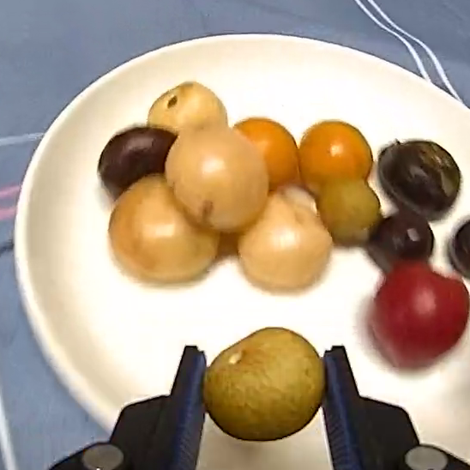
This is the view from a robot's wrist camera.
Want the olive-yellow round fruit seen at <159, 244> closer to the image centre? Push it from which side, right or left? left
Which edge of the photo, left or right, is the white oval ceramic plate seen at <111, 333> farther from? right
